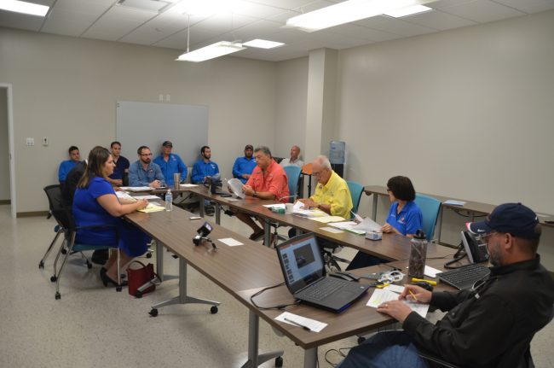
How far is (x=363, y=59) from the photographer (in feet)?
22.3

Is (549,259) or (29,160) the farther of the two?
(29,160)

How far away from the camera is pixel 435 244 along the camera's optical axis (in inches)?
119

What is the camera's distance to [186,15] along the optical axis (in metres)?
5.25

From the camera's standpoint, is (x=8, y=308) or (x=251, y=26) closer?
(x=8, y=308)

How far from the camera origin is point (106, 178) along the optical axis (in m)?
3.68

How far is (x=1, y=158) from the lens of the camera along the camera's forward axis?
7832 millimetres

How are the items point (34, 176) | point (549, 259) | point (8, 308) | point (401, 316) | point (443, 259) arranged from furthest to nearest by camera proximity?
1. point (34, 176)
2. point (549, 259)
3. point (8, 308)
4. point (443, 259)
5. point (401, 316)

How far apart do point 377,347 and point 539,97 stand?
4211mm

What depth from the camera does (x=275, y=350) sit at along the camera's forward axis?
9.13 feet

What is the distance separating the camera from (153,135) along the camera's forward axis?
295 inches

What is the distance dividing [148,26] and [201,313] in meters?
4.25

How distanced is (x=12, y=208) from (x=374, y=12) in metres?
6.25

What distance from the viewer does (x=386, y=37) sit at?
6.17 meters

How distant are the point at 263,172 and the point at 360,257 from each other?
210 centimetres

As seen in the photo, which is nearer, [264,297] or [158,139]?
[264,297]

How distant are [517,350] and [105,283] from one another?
11.2 ft

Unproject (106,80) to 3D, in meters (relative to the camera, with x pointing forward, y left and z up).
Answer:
(7.04, 2.86, 1.73)

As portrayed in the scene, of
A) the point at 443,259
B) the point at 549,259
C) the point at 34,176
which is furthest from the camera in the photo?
the point at 34,176

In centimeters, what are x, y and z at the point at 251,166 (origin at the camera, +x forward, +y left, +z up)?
(802, 48, 34)

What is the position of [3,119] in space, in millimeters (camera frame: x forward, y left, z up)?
(7766, 5066, 1201)

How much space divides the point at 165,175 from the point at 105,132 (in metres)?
1.23

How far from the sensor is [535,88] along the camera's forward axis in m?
4.74
